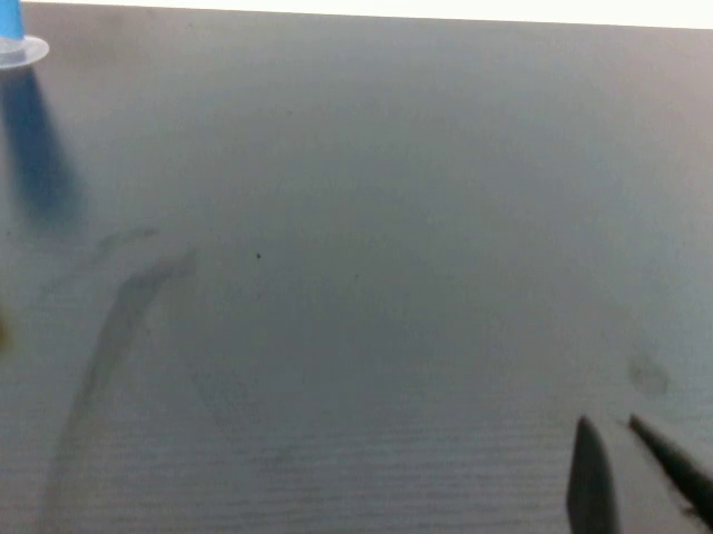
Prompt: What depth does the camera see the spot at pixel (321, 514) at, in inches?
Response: 8.3 in

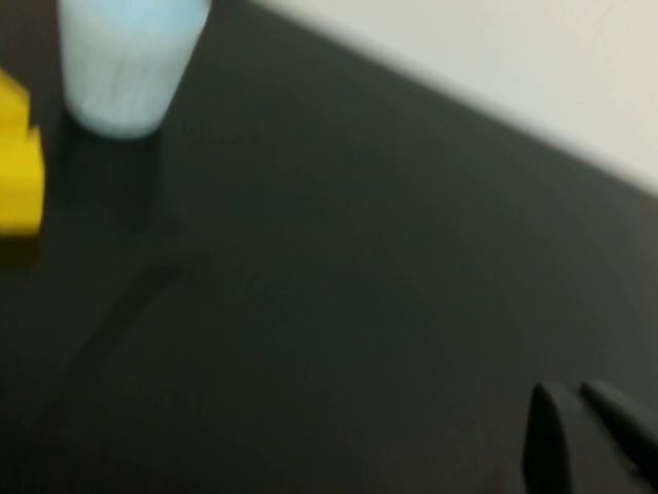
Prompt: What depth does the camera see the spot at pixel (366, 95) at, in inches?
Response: 20.1 in

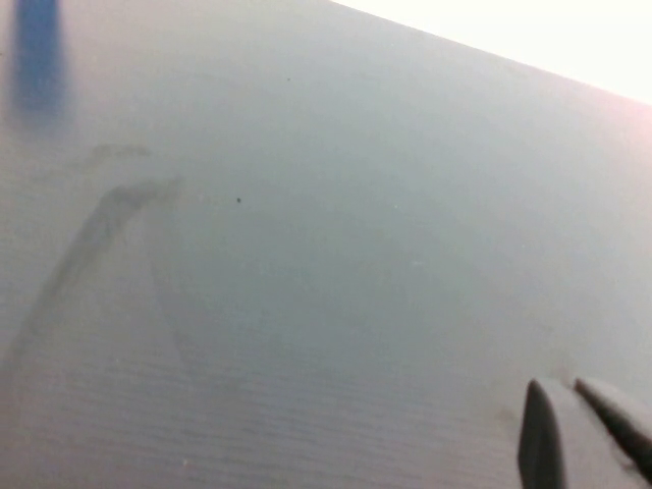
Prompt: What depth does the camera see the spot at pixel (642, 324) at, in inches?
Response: 12.7 in

